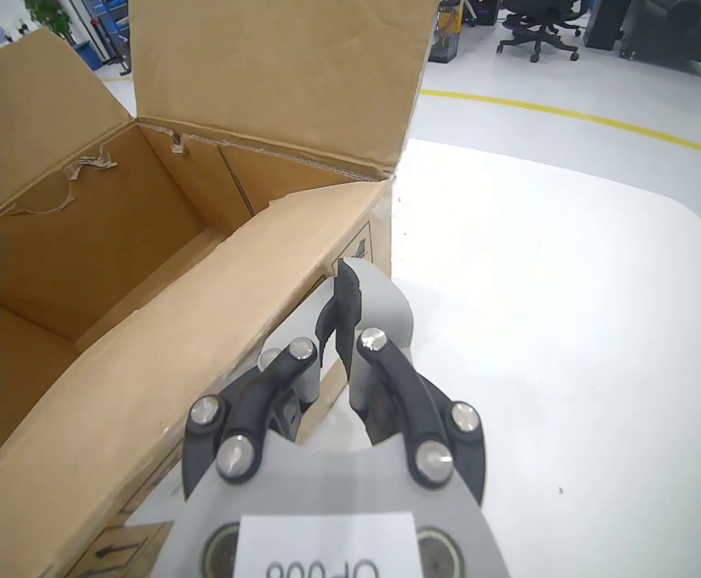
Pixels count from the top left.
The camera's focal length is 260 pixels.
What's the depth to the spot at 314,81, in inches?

6.3

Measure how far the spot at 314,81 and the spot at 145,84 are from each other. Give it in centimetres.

21.2

